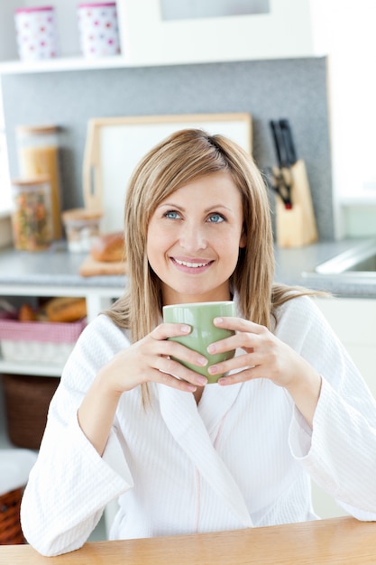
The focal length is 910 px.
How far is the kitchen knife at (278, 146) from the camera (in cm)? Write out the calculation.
Edge pixels: (274, 120), (283, 167)
Physical size across the line of sight ≈ 15.3 cm
Size in pixels = √((283 − 274)² + (167 − 120)²) = 48 px
Depth = focal length × physical size / size in pixels = 910 × 15.3 / 48 = 290.1 cm
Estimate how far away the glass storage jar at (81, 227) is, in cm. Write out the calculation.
Edge pixels: (80, 208), (80, 252)
Physical size across the line of sight ≈ 15.1 cm
Size in pixels = 252 − 208 = 44 px
Depth = focal length × physical size / size in pixels = 910 × 15.1 / 44 = 312.3 cm
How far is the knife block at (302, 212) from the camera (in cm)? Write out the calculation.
Edge pixels: (285, 168), (298, 247)
Physical size across the line of sight ≈ 25.7 cm
Size in pixels = √((298 − 285)² + (247 − 168)²) = 80 px
Depth = focal length × physical size / size in pixels = 910 × 25.7 / 80 = 292.3 cm
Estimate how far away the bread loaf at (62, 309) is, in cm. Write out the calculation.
Edge pixels: (43, 310), (86, 310)
Physical size across the line of sight ≈ 13.4 cm
Size in pixels = 86 − 43 = 43 px
Depth = focal length × physical size / size in pixels = 910 × 13.4 / 43 = 283.6 cm
